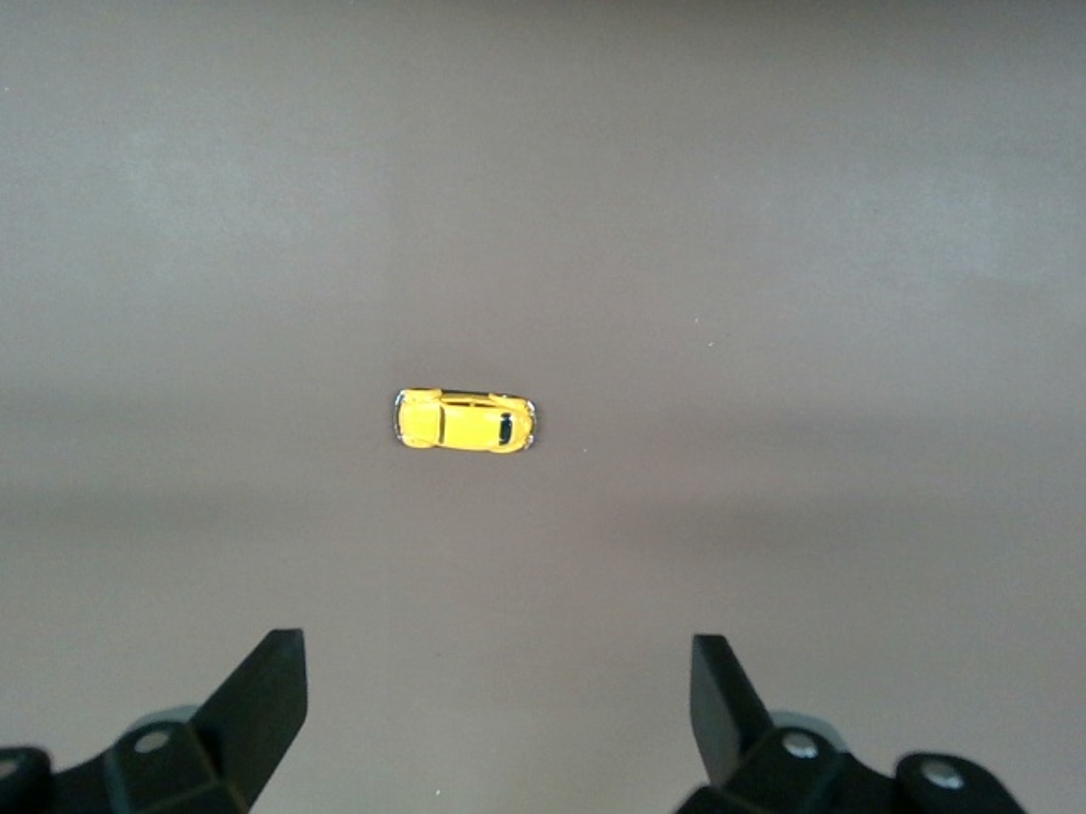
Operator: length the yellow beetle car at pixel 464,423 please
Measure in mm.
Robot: Probably 112 mm.
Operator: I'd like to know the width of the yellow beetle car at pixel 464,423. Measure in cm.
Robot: Approximately 4.6 cm.
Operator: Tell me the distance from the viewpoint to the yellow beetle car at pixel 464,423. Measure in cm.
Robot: Maybe 50.6 cm.
